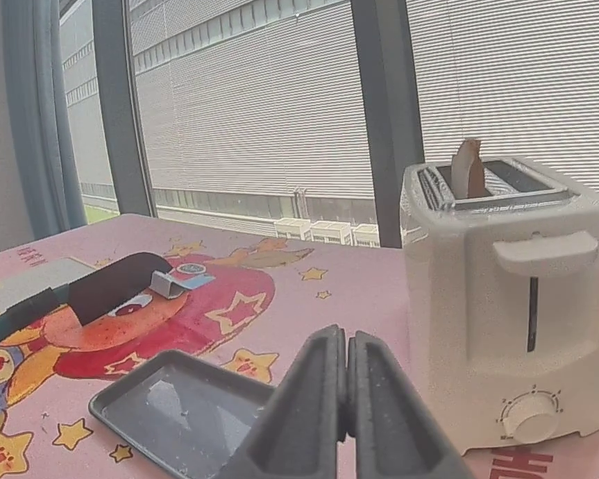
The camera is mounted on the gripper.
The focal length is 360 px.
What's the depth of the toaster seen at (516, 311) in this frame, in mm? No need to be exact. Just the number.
178

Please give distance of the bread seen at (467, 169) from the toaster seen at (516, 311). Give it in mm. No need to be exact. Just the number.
112

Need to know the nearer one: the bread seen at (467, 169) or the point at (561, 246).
point at (561, 246)

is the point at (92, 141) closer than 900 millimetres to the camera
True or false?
false

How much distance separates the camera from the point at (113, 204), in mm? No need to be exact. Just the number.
2074

